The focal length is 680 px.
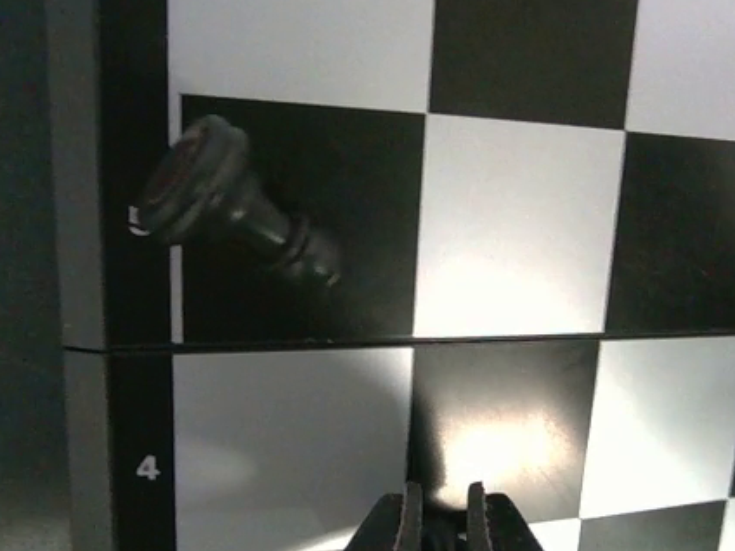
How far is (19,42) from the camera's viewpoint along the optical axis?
0.310 feet

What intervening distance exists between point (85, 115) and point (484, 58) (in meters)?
0.051

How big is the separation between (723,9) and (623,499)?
8.2cm

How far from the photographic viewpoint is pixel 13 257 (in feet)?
0.325

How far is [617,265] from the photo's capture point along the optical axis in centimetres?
10.4

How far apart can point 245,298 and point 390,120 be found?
0.031 metres

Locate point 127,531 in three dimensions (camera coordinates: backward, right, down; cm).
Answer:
(-9.5, -3.2, 3.5)

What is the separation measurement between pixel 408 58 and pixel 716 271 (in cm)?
6.2

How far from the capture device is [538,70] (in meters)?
0.095

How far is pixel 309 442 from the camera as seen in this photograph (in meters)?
0.098

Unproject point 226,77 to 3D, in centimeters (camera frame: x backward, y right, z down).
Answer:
(-8.6, -1.7, -2.4)

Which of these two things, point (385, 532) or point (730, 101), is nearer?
point (385, 532)

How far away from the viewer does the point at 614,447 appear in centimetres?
11.0

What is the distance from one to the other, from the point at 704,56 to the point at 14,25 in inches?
3.85

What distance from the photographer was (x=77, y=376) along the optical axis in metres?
0.090

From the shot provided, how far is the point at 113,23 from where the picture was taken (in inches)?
3.26

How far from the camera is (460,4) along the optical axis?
9.1 cm

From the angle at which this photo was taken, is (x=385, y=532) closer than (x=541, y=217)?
Yes

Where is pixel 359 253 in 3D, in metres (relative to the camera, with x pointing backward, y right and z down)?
(-0.094, -0.001, -0.003)
